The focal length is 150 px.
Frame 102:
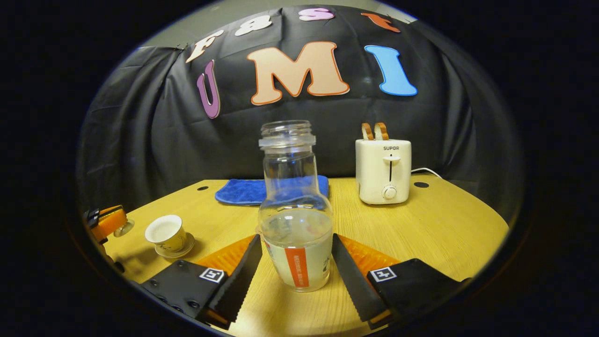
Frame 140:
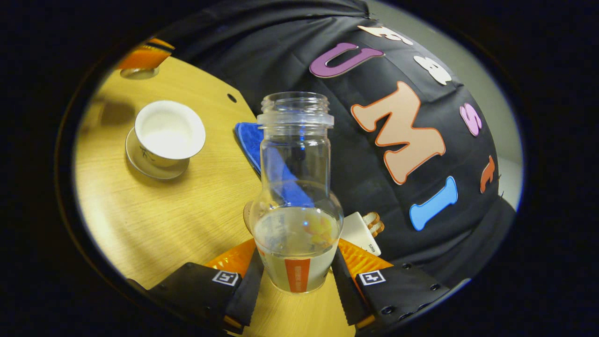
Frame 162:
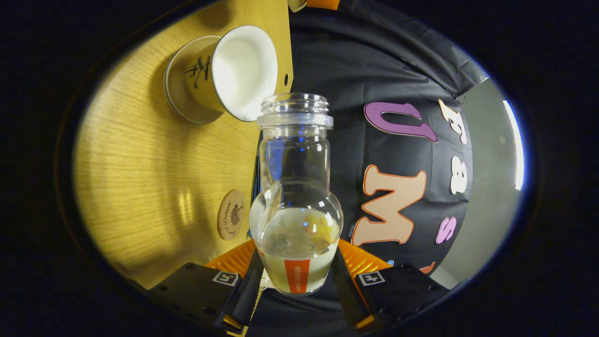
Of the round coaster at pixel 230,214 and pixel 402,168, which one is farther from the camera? Pixel 402,168
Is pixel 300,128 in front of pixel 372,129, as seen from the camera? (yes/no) Yes
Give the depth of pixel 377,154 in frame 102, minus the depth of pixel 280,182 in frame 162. 19 cm
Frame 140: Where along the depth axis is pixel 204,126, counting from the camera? 28 cm
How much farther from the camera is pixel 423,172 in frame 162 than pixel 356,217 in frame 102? 22 cm
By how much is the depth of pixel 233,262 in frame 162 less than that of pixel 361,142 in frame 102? 22 cm
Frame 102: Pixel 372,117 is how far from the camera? 43 cm
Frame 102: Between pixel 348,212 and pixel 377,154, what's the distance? 15 cm
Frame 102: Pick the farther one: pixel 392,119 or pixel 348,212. Pixel 392,119
